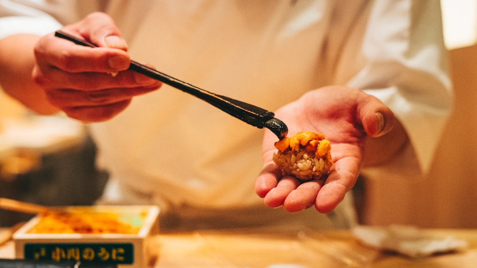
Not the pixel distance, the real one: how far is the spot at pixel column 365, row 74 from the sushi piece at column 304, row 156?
16.8 cm.
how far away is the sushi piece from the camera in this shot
49.3 cm.
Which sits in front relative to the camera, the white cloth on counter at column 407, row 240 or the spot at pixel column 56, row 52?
The spot at pixel column 56, row 52.
